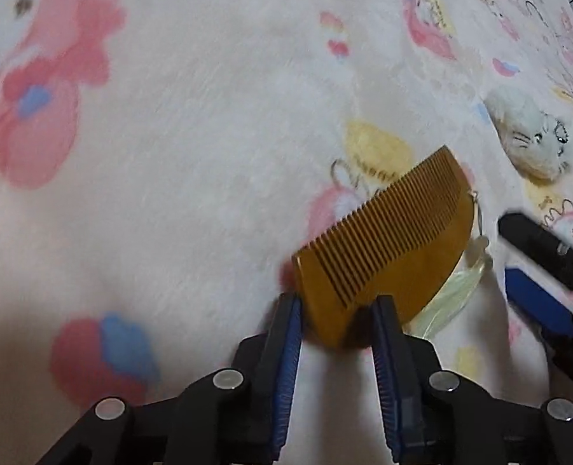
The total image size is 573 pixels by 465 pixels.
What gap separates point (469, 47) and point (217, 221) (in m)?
0.269

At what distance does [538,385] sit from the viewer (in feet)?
0.556

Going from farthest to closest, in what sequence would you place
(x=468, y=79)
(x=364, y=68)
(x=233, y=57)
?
(x=468, y=79) → (x=364, y=68) → (x=233, y=57)

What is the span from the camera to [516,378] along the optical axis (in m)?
0.165

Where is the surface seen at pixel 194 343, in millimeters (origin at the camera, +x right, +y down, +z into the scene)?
(-25, 30, 102)

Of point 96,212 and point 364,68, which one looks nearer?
point 96,212

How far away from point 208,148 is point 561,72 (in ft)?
1.873

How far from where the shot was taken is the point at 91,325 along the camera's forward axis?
90 mm

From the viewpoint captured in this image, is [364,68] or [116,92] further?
[364,68]

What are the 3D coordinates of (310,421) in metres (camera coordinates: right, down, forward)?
(0.006, 0.059, 0.112)

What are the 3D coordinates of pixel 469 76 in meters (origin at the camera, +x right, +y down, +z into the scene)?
(0.129, -0.112, 0.244)

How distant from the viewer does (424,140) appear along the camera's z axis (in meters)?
0.176

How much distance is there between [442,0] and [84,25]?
29.9cm

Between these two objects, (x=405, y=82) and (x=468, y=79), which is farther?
(x=468, y=79)

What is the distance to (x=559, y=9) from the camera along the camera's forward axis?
607 millimetres

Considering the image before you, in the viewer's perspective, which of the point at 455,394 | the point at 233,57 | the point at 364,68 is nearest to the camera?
the point at 455,394

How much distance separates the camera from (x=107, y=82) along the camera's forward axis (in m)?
0.104

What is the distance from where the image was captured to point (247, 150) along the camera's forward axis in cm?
12.5

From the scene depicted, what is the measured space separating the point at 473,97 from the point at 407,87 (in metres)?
0.083

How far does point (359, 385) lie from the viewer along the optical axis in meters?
0.124

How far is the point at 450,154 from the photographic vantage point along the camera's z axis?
6.91 inches

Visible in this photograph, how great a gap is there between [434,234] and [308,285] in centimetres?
6.3

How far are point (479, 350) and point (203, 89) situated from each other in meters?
0.158
